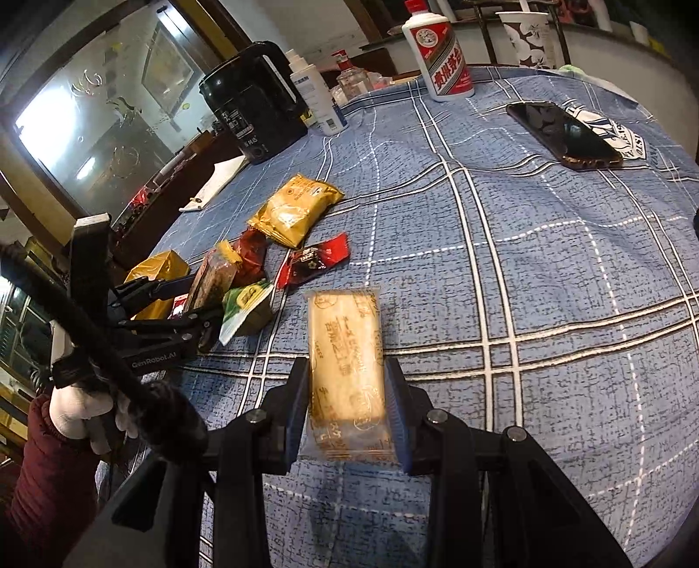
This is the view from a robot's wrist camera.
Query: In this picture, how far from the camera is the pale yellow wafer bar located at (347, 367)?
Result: 11.7 cm
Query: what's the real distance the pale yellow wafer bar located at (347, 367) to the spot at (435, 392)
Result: 4.5 cm
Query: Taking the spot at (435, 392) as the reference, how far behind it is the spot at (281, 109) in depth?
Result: 29.6 cm
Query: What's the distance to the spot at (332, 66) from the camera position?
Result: 113.3 cm
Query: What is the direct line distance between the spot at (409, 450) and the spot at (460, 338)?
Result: 7.6 cm
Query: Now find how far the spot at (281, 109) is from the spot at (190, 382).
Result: 48.5 cm
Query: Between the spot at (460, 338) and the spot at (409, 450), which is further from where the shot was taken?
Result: the spot at (460, 338)
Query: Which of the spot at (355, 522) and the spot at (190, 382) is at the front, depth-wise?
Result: the spot at (355, 522)
